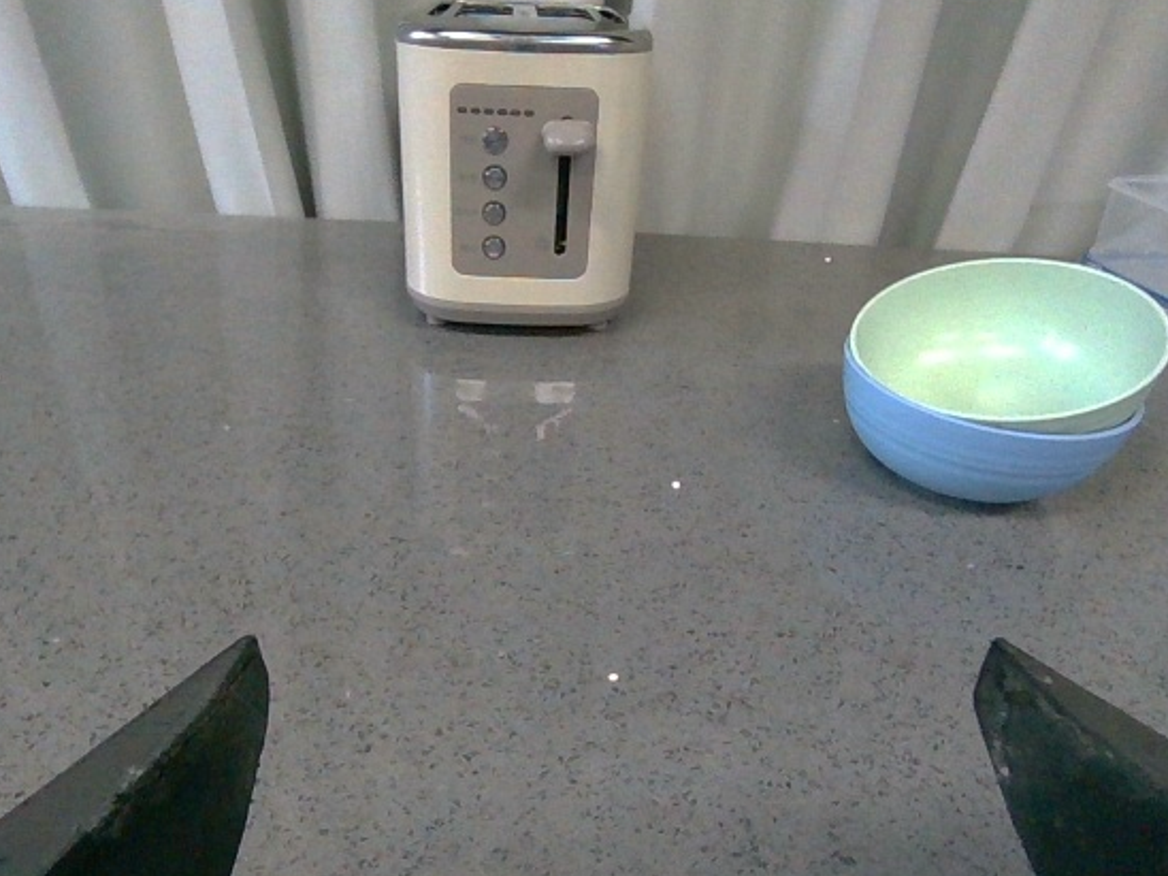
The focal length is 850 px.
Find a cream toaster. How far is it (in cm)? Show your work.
Position in the image: (523, 94)
Edges: (401, 160), (639, 165)
Span in the image = √((639 - 401)² + (165 - 160)²) = 238 px
Actual span ≈ 14.3 cm
Distance from the camera = focal length · actual span / span in the image = 850 · 14.3 / 238 = 51.1 cm
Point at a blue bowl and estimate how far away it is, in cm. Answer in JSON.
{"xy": [958, 457], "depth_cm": 36.9}
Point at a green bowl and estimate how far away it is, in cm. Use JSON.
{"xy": [1019, 344], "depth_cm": 44.1}
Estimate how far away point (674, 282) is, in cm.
68.5
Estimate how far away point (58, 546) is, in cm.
35.9
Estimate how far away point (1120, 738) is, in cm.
8.0
